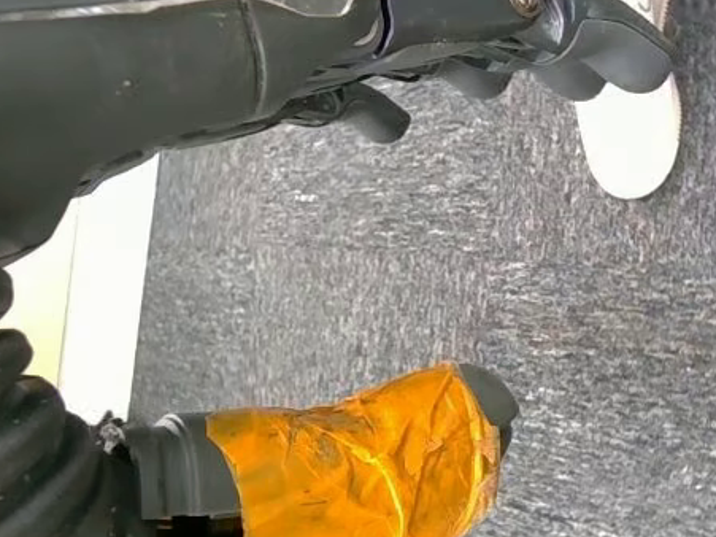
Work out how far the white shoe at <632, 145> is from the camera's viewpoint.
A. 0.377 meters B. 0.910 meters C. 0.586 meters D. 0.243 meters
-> C. 0.586 meters
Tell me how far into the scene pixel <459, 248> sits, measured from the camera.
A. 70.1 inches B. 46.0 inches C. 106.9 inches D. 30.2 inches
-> D. 30.2 inches
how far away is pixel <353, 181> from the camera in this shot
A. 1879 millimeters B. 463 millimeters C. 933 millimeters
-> C. 933 millimeters
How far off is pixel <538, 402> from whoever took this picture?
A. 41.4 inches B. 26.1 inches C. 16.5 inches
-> B. 26.1 inches
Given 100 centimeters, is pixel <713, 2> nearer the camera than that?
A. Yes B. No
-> A. Yes
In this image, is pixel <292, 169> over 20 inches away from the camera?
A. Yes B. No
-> A. Yes
